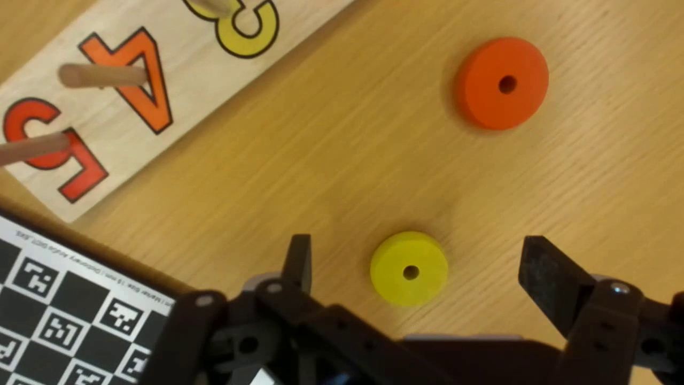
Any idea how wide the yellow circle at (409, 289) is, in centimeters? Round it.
about 4 cm

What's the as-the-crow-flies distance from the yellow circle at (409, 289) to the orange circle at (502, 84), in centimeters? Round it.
about 10 cm

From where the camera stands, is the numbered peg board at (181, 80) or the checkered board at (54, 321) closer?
the numbered peg board

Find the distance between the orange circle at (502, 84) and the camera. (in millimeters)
about 164 mm

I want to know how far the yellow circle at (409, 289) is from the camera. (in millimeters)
about 185 mm

